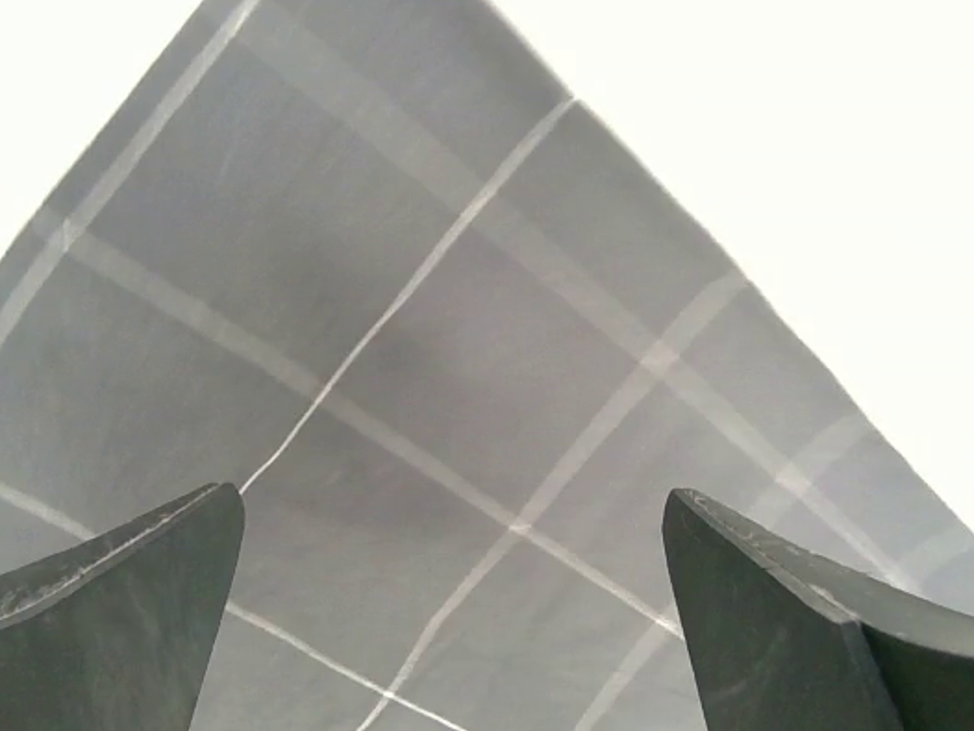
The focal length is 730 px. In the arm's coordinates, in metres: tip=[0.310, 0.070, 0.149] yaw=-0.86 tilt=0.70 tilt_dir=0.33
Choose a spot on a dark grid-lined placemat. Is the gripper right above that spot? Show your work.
Dark grid-lined placemat: at (358, 276)
Going straight down, the gripper lands at: (358, 381)
Error right in the image ≈ 0.001 m
Error up in the image ≈ 0.039 m
Image right, in the arm's axes = (cos(yaw), sin(yaw)) = (cos(-0.86), sin(-0.86)) = (0.652, -0.758)
Image up, in the arm's axes = (-sin(yaw), cos(yaw)) = (0.758, 0.652)
Move = error right × image right + error up × image up = 0.001 × (0.652, -0.758) + 0.039 × (0.758, 0.652) = (0.030, 0.025) m
New position = tip + move = (0.310, 0.070) + (0.030, 0.025) = (0.340, 0.095) m
Length of the move = √(0.030² + 0.025²) = 0.039 m
Lined up (within 0.02 m)? 0.039 ≥ 0.02, so no
